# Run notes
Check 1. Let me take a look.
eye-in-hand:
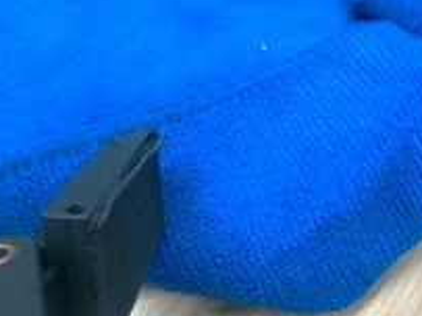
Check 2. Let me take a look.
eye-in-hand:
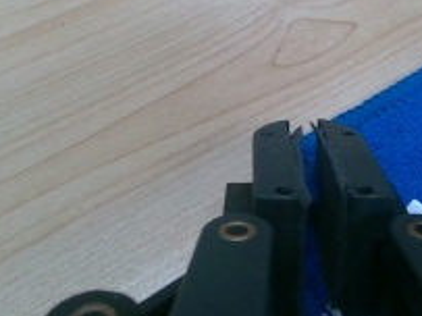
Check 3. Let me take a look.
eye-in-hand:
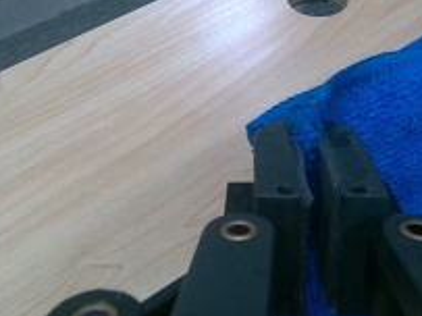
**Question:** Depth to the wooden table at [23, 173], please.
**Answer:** 281 millimetres

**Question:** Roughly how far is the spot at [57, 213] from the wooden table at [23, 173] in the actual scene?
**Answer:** 38 millimetres

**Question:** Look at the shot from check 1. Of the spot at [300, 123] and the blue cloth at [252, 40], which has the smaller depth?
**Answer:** the spot at [300, 123]

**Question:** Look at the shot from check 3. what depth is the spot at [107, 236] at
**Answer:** 250 millimetres

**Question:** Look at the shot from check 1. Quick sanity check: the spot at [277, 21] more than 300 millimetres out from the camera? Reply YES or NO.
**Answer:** NO

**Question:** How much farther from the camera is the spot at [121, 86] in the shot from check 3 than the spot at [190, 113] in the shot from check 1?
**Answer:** 204 millimetres

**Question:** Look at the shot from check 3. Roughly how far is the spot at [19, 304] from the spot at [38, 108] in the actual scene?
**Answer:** 132 millimetres

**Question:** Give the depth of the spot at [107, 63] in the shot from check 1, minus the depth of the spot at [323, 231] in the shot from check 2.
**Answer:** 73 millimetres

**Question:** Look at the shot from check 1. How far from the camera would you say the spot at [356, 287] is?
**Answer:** 116 millimetres

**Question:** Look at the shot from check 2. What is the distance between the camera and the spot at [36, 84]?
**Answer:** 131 millimetres

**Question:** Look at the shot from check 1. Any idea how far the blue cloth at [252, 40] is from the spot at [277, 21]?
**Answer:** 14 millimetres

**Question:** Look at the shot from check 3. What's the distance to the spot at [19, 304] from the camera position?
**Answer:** 234 millimetres

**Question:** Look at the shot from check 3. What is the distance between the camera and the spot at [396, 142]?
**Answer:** 100 millimetres

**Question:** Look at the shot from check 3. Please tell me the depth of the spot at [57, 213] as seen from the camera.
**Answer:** 262 millimetres

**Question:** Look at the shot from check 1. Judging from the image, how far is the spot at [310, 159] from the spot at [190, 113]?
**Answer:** 34 millimetres

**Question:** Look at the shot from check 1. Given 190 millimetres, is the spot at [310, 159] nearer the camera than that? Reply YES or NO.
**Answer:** YES

